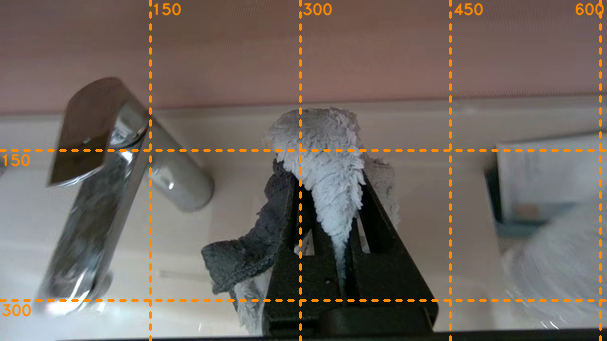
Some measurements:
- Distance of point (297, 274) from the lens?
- roughly 7.6 centimetres
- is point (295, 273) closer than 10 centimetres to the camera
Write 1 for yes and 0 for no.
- 1
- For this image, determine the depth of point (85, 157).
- roughly 18.2 centimetres
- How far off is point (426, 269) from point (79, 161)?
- roughly 27.1 centimetres
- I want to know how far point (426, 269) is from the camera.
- roughly 26.5 centimetres
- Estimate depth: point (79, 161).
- roughly 18.0 centimetres
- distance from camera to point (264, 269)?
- roughly 10.8 centimetres
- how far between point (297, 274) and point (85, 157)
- roughly 17.2 centimetres
